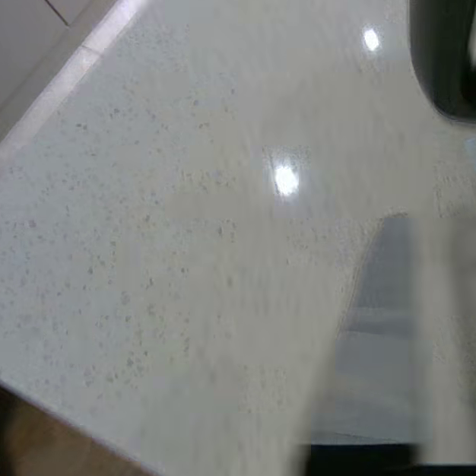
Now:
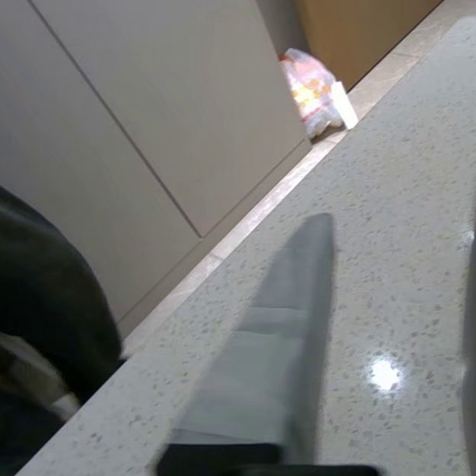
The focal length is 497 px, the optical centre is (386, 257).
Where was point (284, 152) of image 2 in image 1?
out of view
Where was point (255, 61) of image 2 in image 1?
out of view
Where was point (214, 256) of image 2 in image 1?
[86, 48]
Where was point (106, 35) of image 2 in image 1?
out of view
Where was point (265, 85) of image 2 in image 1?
out of view
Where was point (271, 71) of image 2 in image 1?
out of view
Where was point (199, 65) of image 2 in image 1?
out of view
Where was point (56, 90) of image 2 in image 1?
out of view
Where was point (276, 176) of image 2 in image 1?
out of view
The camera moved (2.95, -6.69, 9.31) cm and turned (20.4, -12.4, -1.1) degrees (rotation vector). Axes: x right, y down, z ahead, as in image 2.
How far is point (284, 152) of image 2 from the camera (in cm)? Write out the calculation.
Match in image 1: out of view, so can't triangulate
Depth ≈ 174.7 cm
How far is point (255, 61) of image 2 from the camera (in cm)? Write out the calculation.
Match in image 1: out of view, so can't triangulate
Depth ≈ 153.5 cm
